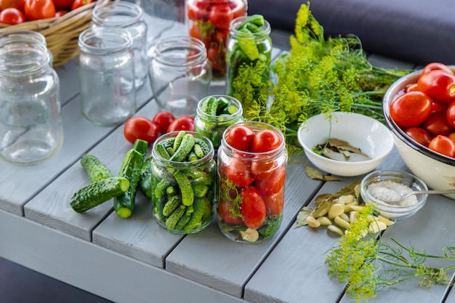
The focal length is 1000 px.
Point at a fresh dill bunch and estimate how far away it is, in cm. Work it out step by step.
Position in the image: (318, 80)
Edge pixels: (248, 104), (410, 70)
Span in pixels = sqrt((410 - 248)^2 + (104 - 70)^2) = 166 px
Physical span: about 27.6 cm
Depth = focal length * physical span / span in pixels = 1000 * 27.6 / 166 = 166.3 cm
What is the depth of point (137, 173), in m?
1.543
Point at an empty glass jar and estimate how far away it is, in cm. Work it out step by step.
Position in the image: (107, 75)
Edge pixels: (104, 27), (109, 125)
Span in pixels = sqrt((109 - 104)^2 + (125 - 27)^2) = 98 px
Physical span: about 16.9 cm
Depth = focal length * physical span / span in pixels = 1000 * 16.9 / 98 = 172.4 cm
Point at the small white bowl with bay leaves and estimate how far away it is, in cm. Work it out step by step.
Position in the image: (347, 142)
Edge pixels: (298, 139), (392, 147)
Span in pixels = sqrt((392 - 298)^2 + (147 - 139)^2) = 94 px
Physical span: about 15.5 cm
Depth = focal length * physical span / span in pixels = 1000 * 15.5 / 94 = 164.9 cm
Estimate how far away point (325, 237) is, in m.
1.489
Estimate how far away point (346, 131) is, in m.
1.664
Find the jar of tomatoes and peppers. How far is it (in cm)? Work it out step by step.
Position in the image: (251, 181)
Edge pixels: (246, 242), (255, 123)
Span in pixels = sqrt((255 - 246)^2 + (242 - 123)^2) = 119 px
Physical span: about 17.0 cm
Depth = focal length * physical span / span in pixels = 1000 * 17.0 / 119 = 142.9 cm
